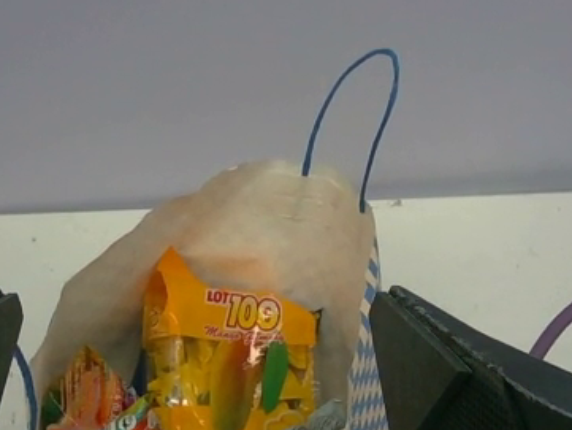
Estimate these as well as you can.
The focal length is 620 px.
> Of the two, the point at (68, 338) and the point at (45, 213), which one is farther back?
I think the point at (45, 213).
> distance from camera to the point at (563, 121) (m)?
Around 0.760 metres.
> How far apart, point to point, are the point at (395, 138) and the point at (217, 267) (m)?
approx 0.306 metres
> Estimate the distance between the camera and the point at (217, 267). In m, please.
That's 0.534 metres.
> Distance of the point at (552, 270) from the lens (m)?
It's about 0.742 metres away.
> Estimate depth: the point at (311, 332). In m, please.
The point at (311, 332) sits about 0.495 metres away.
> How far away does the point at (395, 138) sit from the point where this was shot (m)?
That's 0.738 metres.
